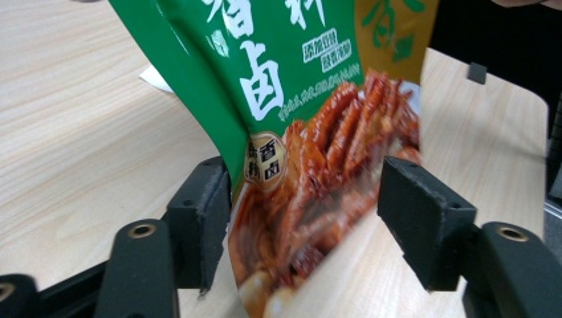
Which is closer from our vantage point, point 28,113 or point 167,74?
point 167,74

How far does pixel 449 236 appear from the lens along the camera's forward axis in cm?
7.3

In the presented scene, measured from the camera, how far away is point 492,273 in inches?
2.38

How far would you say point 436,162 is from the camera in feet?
0.798

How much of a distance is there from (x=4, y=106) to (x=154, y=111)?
10.6 cm

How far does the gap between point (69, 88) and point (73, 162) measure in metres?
0.084

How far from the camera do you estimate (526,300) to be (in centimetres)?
4.9

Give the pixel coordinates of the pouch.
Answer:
(298, 80)

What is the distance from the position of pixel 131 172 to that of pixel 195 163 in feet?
0.138

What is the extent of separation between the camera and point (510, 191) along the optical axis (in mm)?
234

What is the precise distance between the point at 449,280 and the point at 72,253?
7.08 inches

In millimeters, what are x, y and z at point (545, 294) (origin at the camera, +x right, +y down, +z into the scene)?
(46, 24, 50)

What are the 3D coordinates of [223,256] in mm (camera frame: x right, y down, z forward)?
(-34, 57, 168)

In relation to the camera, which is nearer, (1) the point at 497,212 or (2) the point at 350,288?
(2) the point at 350,288

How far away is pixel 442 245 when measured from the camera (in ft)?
0.244

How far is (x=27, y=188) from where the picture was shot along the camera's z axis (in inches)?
6.93

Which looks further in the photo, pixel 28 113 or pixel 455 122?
pixel 455 122

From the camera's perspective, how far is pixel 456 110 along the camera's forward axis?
11.72 inches
